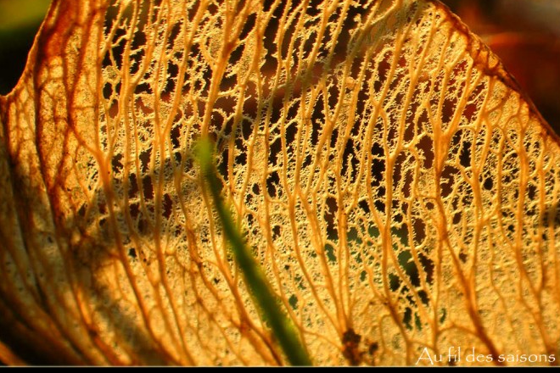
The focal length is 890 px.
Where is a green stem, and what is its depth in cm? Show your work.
Location: (253, 268)
Edges: (195, 147), (299, 364)
Span in the image = sqrt((299 - 195)**2 + (364 - 147)**2) = 241 px
Physical span ~ 1.9 cm
Distance = focal length * physical span / span in the image = 890 * 1.9 / 241 = 7.0 cm
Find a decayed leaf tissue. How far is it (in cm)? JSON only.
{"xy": [298, 162], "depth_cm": 6.8}
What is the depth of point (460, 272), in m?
0.069
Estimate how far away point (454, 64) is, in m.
0.067
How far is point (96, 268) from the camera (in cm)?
6.9
